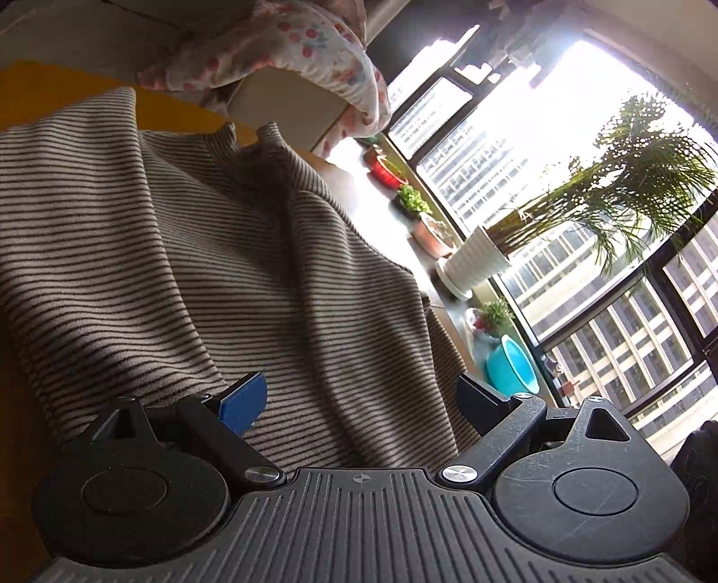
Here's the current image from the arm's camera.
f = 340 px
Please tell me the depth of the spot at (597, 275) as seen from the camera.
1.71m.

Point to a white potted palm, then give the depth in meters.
(476, 265), 1.87m

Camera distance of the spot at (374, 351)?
0.23m.

